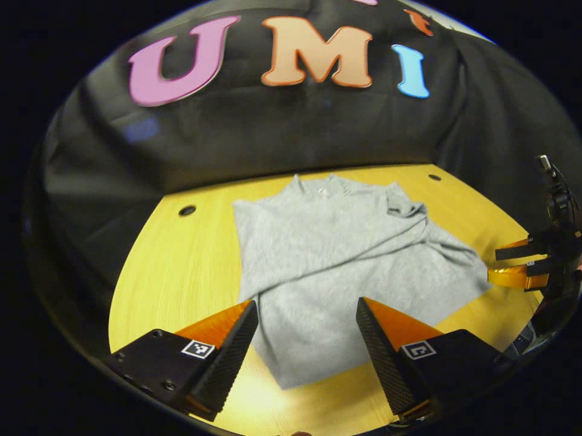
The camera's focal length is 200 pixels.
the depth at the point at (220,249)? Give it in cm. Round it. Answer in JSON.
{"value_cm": 33}
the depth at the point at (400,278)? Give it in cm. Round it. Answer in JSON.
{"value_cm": 24}
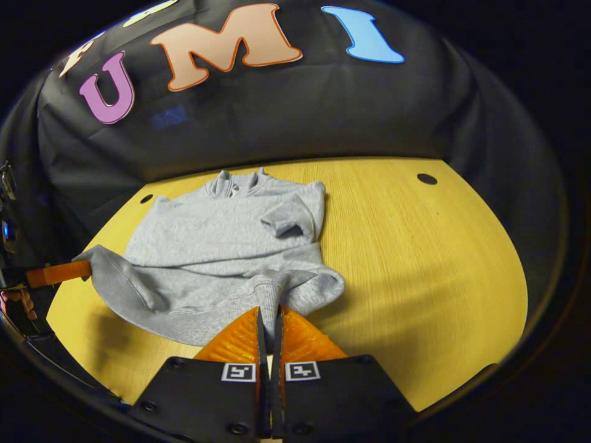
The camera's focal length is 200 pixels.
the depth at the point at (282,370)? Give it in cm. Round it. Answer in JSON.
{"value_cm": 6}
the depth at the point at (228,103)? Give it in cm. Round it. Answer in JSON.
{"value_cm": 43}
